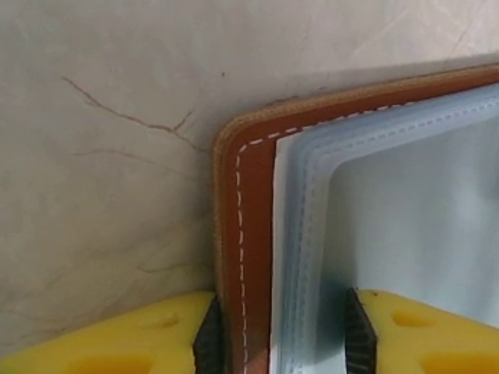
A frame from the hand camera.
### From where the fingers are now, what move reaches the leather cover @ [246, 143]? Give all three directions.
0.5 cm to the left, 3.4 cm up and 0.0 cm back

